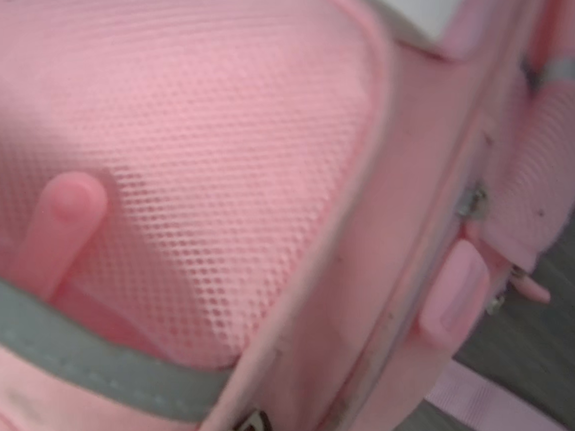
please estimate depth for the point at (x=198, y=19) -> It's about 75 millimeters away.
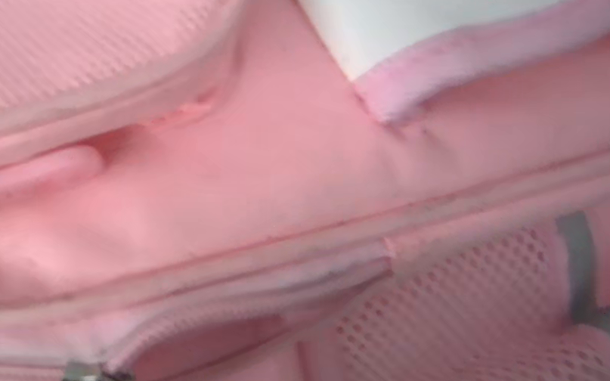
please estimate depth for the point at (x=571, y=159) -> It's about 119 millimeters away.
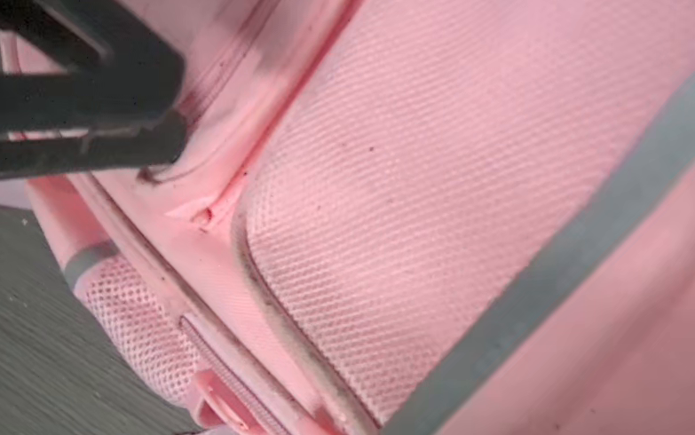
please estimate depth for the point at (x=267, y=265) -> It's about 160 millimeters away.
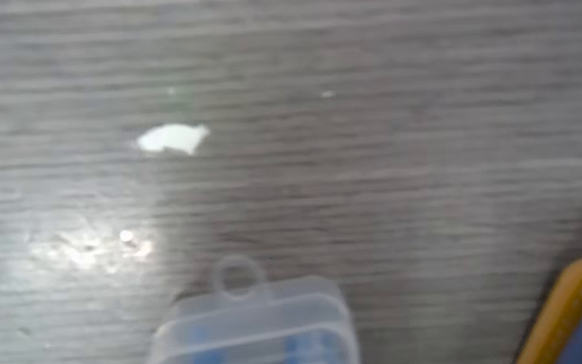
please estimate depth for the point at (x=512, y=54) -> It's about 66 millimeters away.
